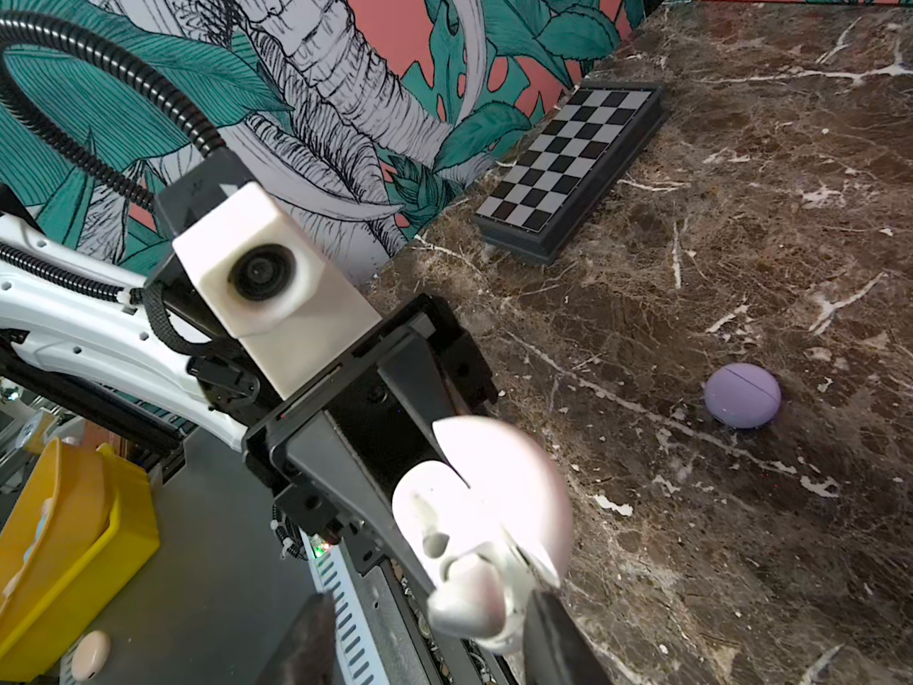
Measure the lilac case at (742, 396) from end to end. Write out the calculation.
True span ≈ 5.0 cm
Edges: (722, 422), (764, 369)
Span in pixels = sqrt((764 - 722)^2 + (422 - 369)^2) = 68 px
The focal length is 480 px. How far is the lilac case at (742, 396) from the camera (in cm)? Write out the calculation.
Depth = focal length * true span / span in pixels = 480 * 5.0 / 68 = 35.3 cm
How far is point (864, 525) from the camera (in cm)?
30.8
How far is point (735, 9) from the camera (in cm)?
64.3
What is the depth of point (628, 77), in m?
0.68
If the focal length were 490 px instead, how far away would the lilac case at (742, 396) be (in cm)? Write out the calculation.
Depth = focal length * true span / span in pixels = 490 * 5.0 / 68 = 36.0 cm
